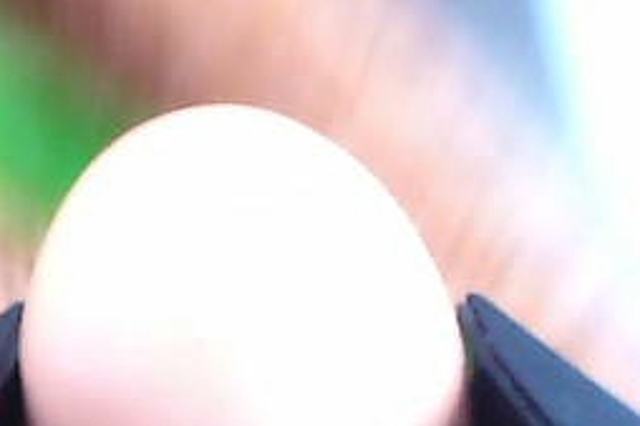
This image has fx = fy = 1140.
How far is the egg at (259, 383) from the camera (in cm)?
10.4
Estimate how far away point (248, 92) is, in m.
0.233
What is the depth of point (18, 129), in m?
0.224
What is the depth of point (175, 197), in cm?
10.4
